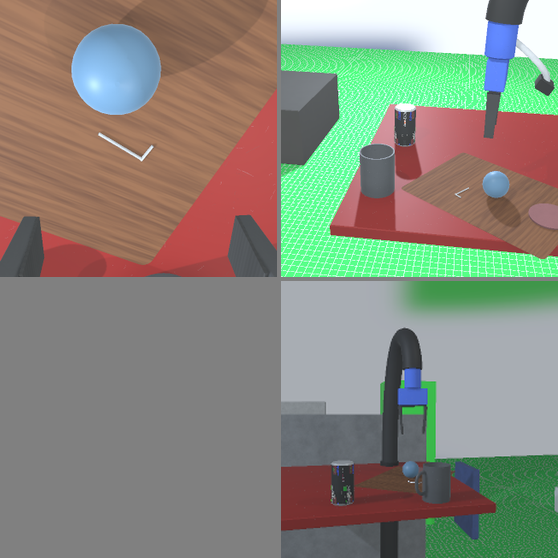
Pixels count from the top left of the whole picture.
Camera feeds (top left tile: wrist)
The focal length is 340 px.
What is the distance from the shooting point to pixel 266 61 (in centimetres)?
30.0

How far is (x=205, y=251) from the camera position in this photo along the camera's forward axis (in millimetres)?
395

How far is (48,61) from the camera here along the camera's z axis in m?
0.284

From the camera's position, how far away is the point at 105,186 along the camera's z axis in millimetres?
344

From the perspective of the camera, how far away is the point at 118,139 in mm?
322

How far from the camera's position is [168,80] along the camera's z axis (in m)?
0.300

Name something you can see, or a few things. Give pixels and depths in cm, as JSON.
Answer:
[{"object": "hex key", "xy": [126, 149], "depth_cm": 32.5}, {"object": "ball", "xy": [116, 69], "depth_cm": 22.5}]
